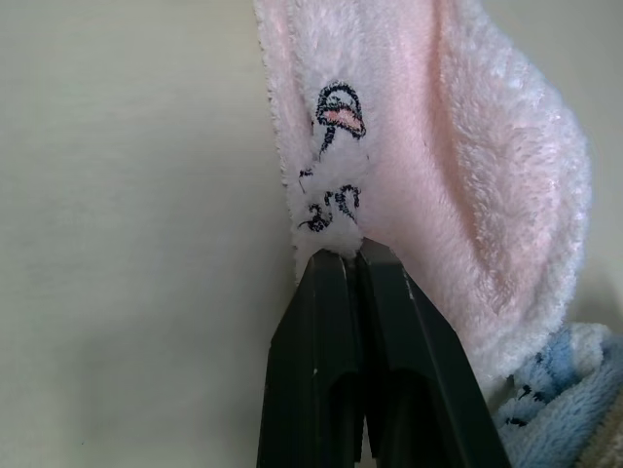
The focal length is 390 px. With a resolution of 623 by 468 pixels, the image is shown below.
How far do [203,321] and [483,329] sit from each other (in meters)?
0.068

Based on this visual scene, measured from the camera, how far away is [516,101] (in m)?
0.091

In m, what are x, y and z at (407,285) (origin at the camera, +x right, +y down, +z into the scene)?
(0.018, 0.009, 0.070)

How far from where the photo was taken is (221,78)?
4.18 inches

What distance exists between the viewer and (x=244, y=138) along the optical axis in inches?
4.08

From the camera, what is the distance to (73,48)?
0.094 meters

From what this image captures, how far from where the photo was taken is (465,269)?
0.099 meters

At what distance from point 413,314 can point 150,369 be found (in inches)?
2.33

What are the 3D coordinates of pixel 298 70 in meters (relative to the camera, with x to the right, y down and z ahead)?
(-0.002, -0.042, 0.100)

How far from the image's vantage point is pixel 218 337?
0.093m

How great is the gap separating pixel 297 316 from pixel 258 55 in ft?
0.257

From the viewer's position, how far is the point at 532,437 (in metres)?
0.095

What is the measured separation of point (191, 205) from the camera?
97mm

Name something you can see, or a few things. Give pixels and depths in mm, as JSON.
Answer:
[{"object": "logo", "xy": [332, 155], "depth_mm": 96}, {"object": "blue cloth", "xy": [544, 389], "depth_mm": 106}]

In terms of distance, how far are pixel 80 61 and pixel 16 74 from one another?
14 mm
